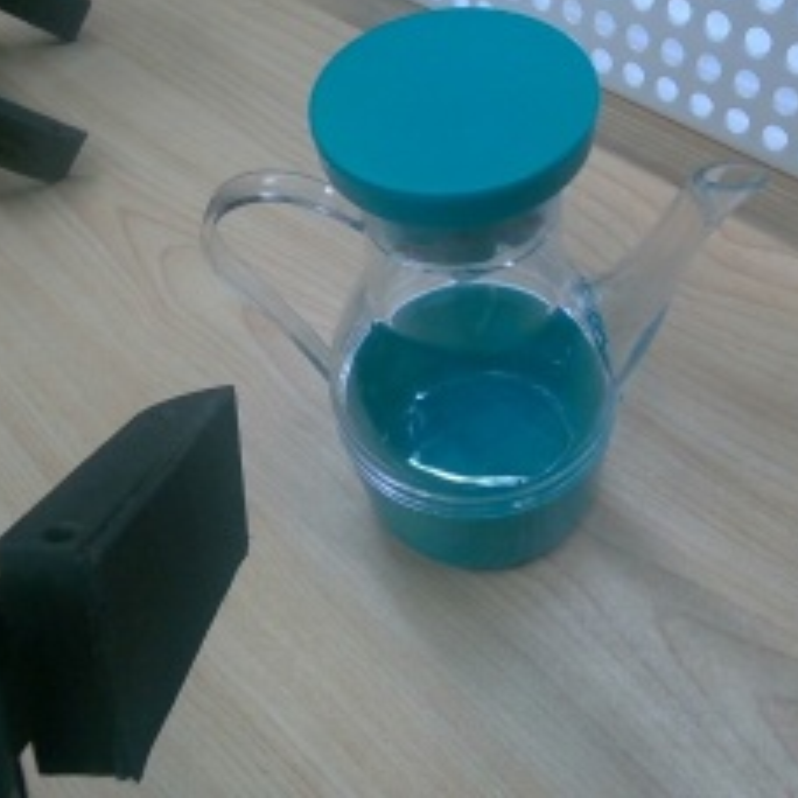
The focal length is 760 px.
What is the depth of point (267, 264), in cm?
25.6
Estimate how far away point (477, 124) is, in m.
0.108
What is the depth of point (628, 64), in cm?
27.1
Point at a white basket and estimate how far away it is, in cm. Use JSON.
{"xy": [771, 64], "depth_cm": 23.2}
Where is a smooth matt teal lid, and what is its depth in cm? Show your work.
Position in the image: (456, 113)
Edge pixels: (309, 119), (596, 119)
Size in the image = 596 − 309 = 287 px
Actual size ≈ 4.1 cm
Depth = focal length × actual size ÷ size in the image = 760 × 4.1 ÷ 287 = 10.9 cm
